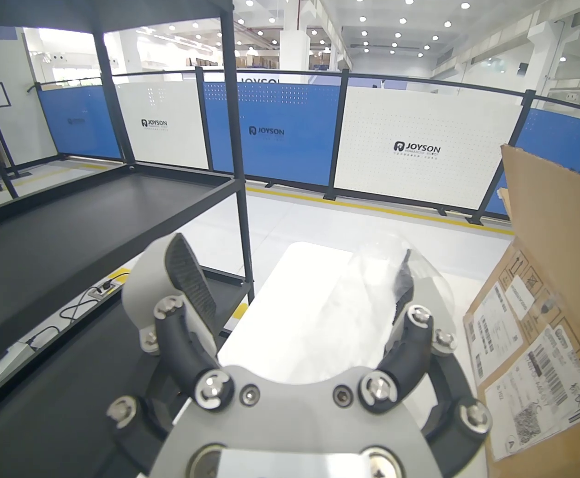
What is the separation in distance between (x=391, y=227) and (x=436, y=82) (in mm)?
1253

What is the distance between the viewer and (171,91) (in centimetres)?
233.6

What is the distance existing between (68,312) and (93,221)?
121.6cm

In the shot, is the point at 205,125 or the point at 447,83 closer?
the point at 447,83

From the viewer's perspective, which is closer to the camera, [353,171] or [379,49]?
[353,171]

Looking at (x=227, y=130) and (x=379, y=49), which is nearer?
(x=227, y=130)

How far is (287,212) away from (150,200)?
1.67 metres

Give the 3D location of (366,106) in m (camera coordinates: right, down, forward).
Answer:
(0.682, -1.186, 1.934)

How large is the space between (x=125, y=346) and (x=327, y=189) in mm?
2206

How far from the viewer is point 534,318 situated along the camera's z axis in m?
0.19

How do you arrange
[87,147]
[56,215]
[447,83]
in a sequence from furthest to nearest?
1. [87,147]
2. [447,83]
3. [56,215]

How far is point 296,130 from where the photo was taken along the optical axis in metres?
2.21

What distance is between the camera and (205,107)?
7.625 feet

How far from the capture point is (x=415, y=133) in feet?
6.30

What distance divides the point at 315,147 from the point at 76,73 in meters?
3.67

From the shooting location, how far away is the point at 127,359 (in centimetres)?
51.7

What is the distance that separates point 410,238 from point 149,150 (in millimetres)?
3136

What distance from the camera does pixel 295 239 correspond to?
169.6cm

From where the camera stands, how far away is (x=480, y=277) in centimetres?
136.7

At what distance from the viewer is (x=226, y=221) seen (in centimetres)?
185.9

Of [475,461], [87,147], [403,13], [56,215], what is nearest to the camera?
[475,461]

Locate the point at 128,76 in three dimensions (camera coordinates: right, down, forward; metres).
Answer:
(-1.844, -1.847, 2.421)

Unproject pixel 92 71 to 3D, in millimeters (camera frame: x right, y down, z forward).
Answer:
(-2946, -2482, 3086)
